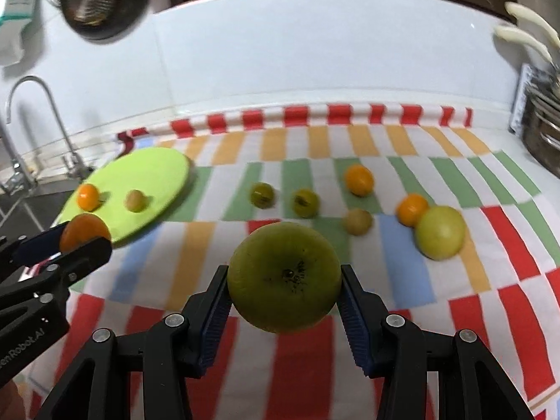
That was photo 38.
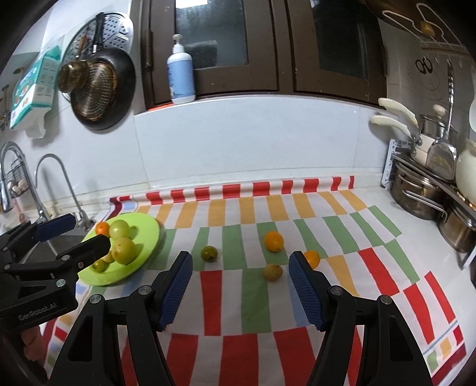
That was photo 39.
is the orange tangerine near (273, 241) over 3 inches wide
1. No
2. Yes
1
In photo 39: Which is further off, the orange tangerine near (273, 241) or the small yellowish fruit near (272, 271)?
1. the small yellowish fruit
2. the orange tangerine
2
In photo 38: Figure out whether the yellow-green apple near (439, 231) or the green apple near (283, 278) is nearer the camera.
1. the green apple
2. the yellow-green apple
1
